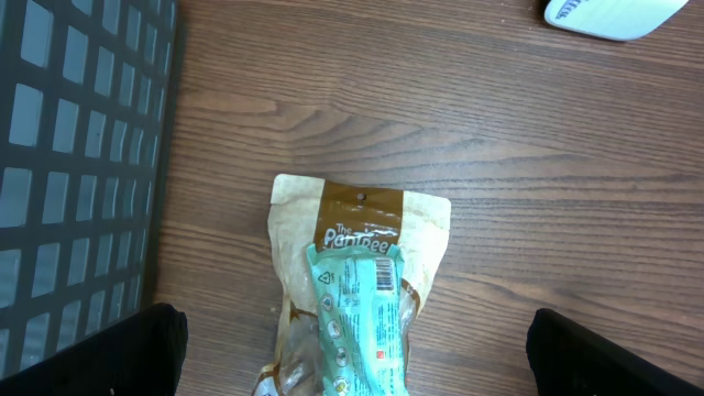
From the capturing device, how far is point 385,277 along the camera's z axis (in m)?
0.27

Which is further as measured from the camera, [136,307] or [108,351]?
[136,307]

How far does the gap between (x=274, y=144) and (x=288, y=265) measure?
4.23 inches

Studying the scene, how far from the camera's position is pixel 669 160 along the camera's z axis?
1.020 ft

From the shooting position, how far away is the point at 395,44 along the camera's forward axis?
12.51 inches

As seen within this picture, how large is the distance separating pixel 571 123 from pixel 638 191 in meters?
0.08

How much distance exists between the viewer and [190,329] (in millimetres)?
317

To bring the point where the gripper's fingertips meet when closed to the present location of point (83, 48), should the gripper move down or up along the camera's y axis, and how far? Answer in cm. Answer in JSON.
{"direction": "up", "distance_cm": 11.1}

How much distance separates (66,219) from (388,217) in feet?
0.69

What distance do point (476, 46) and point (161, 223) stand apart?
0.32 m

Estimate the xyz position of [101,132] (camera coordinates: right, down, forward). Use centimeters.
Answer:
(-14.6, -3.8, 20.6)

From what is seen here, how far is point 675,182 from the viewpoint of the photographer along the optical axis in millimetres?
310

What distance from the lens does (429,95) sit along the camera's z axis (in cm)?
31.6

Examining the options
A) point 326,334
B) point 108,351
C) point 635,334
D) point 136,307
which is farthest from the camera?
point 635,334

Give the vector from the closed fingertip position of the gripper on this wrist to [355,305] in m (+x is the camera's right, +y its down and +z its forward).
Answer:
(0.003, 0.045, 0.168)

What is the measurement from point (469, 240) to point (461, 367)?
0.369 ft

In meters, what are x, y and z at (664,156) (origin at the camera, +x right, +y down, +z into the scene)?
(0.274, -0.037, 0.311)

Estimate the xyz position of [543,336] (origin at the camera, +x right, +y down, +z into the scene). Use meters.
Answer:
(0.048, 0.034, 0.089)

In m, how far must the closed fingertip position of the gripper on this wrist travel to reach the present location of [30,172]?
0.17

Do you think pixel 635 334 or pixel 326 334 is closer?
pixel 326 334

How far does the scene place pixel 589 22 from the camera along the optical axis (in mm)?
293

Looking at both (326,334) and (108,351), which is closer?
(108,351)

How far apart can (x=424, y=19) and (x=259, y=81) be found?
0.16 m

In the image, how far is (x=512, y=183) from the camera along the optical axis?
1.028 feet

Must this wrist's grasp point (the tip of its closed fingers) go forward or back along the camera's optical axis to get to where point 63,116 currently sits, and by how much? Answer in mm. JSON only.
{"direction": "forward", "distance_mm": 80}

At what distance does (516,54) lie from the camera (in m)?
0.32

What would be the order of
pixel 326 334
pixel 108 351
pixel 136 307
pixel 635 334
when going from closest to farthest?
pixel 108 351
pixel 326 334
pixel 136 307
pixel 635 334
